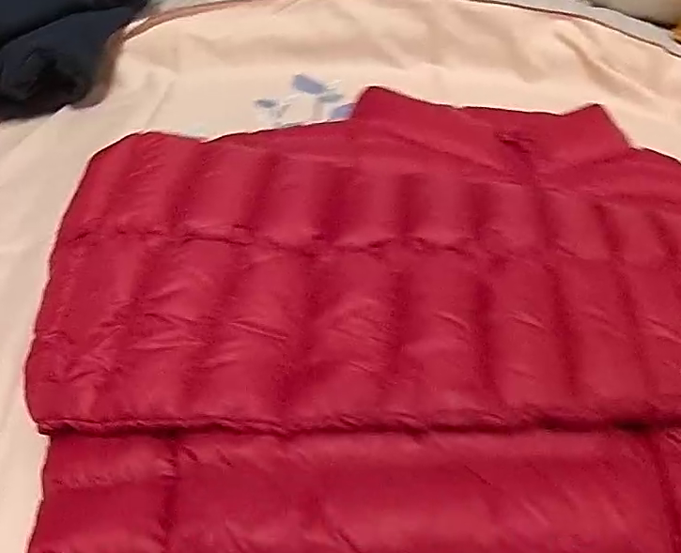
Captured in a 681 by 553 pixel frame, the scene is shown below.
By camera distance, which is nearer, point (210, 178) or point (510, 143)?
point (210, 178)

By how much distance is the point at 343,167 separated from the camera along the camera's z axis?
29.5cm

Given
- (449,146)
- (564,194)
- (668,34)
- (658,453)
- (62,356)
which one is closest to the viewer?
(658,453)

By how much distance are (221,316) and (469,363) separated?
93 millimetres

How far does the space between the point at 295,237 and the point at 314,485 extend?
11.0cm

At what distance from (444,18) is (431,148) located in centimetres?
24.1

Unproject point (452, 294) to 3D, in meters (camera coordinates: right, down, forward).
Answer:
(0.043, 0.006, 0.224)

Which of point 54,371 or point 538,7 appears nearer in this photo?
point 54,371

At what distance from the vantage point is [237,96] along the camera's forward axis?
0.476m

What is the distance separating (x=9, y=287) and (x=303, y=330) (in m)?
0.187

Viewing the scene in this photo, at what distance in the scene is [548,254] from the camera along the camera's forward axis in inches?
9.56

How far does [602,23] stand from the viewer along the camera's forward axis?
0.508 meters

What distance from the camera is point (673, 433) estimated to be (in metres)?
0.191

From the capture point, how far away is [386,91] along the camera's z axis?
0.388 meters

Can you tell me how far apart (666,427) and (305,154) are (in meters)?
0.230

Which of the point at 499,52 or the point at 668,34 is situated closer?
the point at 499,52

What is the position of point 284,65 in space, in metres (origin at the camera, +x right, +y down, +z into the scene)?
(-0.051, -0.201, 0.519)

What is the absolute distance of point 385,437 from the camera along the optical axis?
188 mm

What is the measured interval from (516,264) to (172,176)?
16.0 centimetres

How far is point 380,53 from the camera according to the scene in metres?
0.519

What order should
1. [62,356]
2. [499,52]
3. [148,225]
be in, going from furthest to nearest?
[499,52] > [148,225] > [62,356]

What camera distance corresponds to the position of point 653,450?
186 millimetres

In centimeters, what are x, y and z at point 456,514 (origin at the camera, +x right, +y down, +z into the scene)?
(3.7, 7.3, 16.6)
